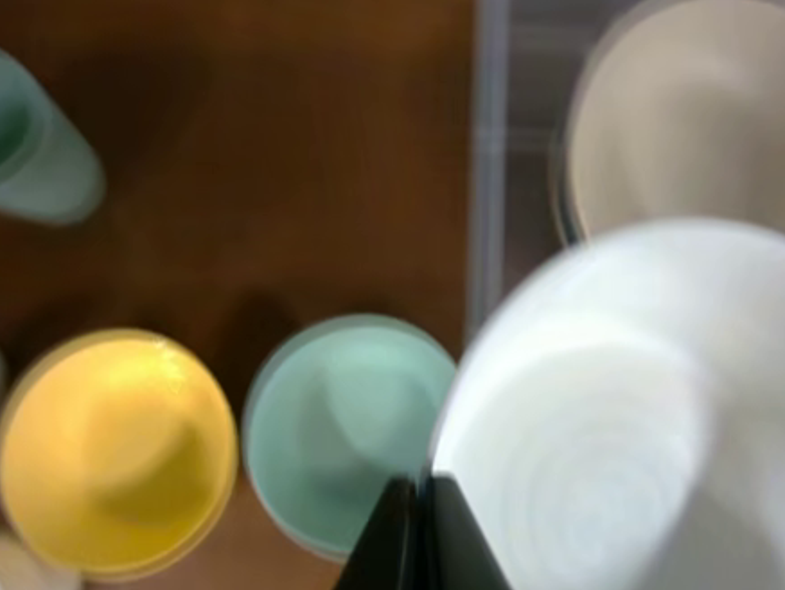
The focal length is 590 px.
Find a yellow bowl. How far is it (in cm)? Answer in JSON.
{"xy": [115, 439], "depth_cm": 33.1}
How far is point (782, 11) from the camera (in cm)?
32.2
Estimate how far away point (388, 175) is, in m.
0.380
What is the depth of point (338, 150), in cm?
38.2
